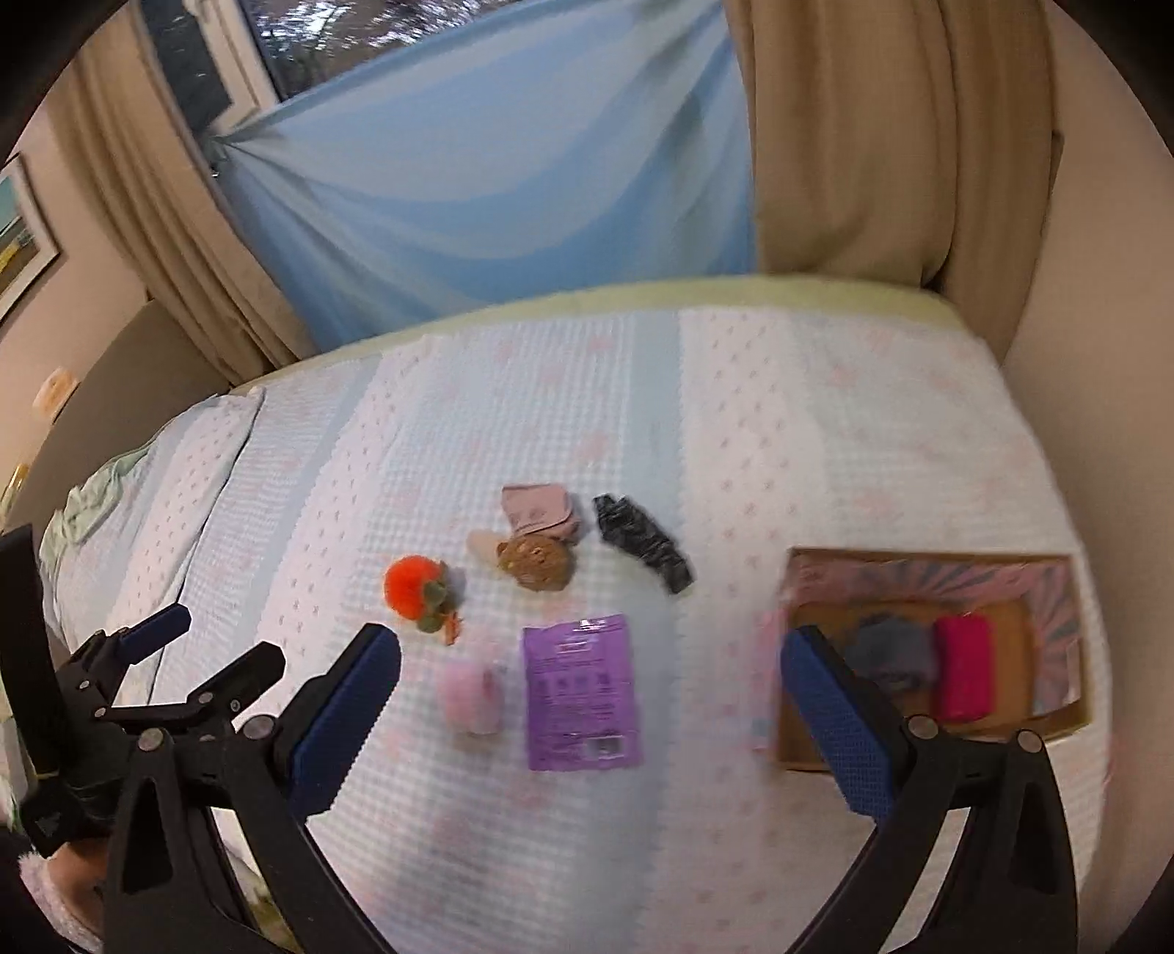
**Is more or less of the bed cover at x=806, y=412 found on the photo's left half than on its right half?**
less

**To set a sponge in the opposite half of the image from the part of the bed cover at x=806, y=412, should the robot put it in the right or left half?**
left

